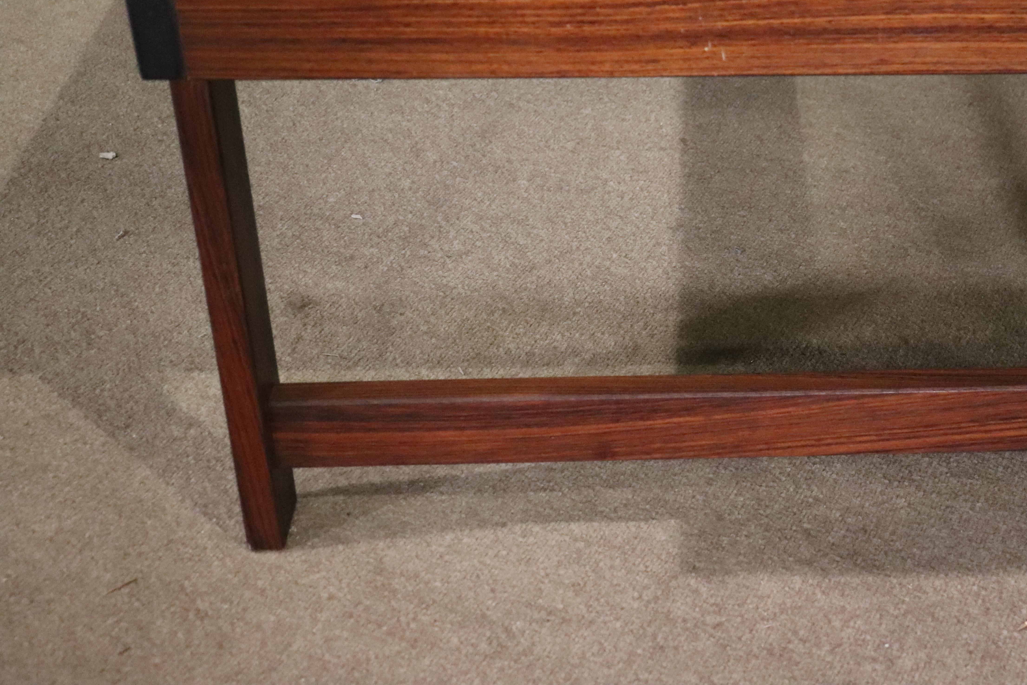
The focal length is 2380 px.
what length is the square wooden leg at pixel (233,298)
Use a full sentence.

Based on the photo, the length of the square wooden leg at pixel (233,298) is estimated at 0.30 m.

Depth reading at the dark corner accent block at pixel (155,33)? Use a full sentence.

Seen from the camera, the dark corner accent block at pixel (155,33) lies at a depth of 1.40 m.

